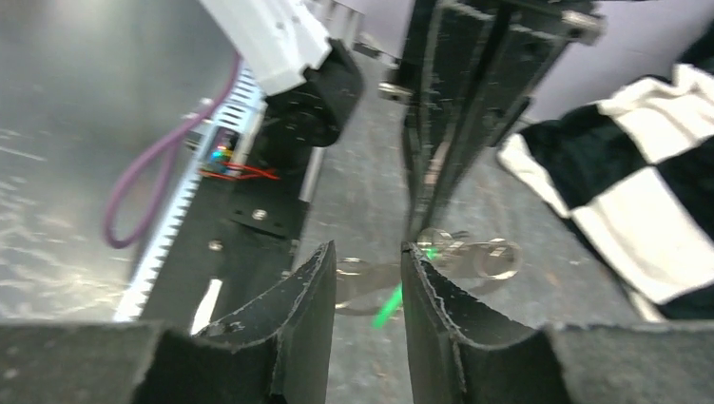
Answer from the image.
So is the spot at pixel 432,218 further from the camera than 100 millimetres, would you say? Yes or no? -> Yes
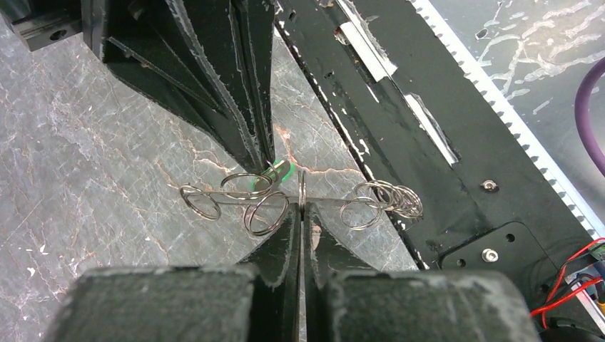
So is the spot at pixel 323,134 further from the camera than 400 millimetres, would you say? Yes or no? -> No
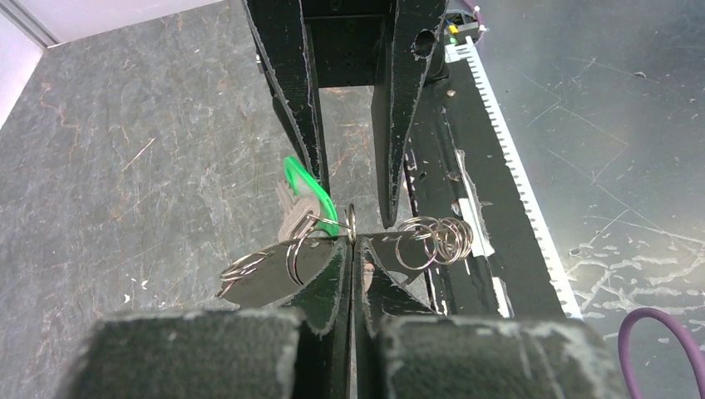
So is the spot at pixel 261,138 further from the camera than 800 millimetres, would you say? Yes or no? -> No
